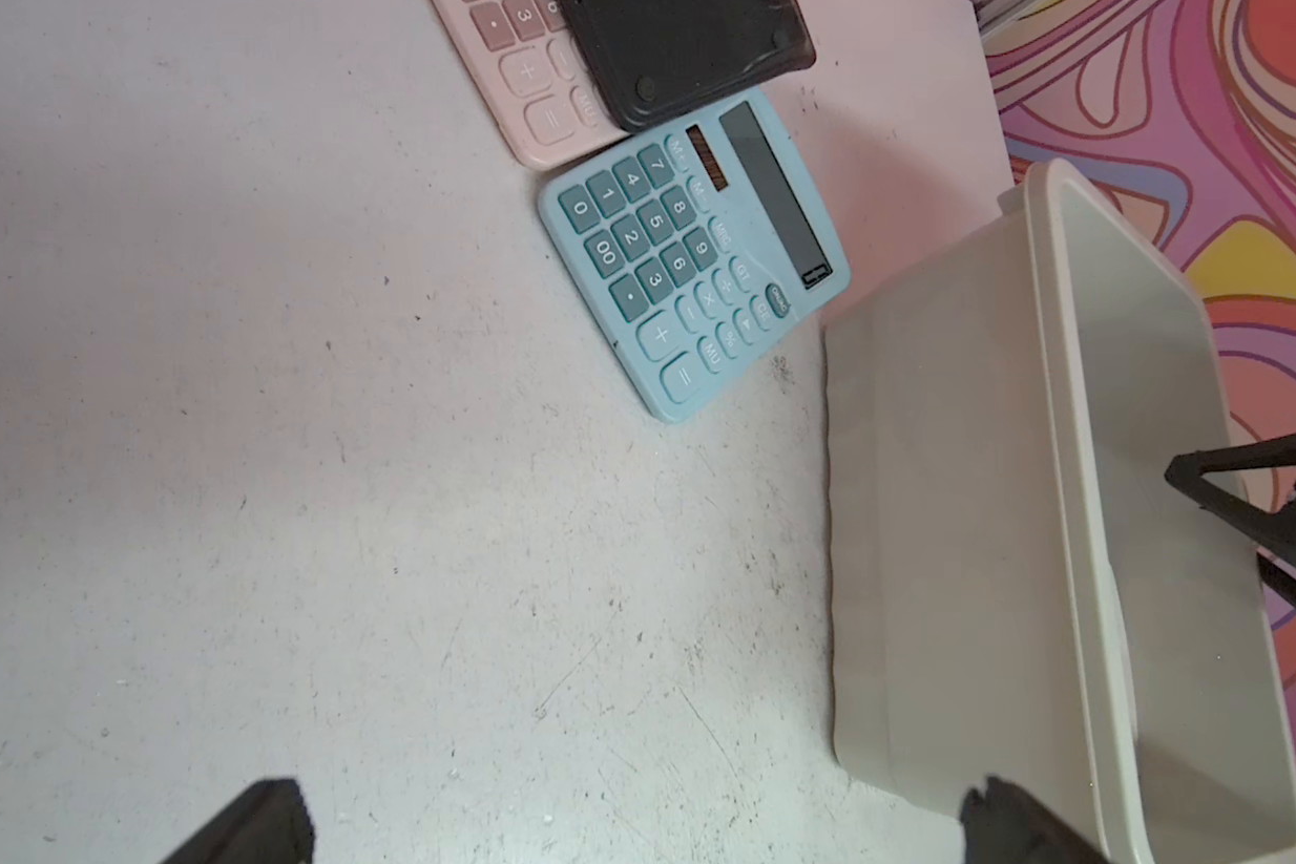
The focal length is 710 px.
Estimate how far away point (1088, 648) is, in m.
0.261
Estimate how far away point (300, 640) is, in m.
0.228
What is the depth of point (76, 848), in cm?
18.6
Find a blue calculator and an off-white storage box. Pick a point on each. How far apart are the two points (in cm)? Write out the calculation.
Blue calculator: pixel (691, 228), depth: about 34.7 cm
Off-white storage box: pixel (1056, 652), depth: about 27.2 cm
Gap across the image: about 21.9 cm
Depth gap = 34.7 - 27.2 = 7.5 cm
Distance = sqrt(gap across the image^2 + depth gap^2) = sqrt(21.9^2 + 7.5^2) = 23.1 cm
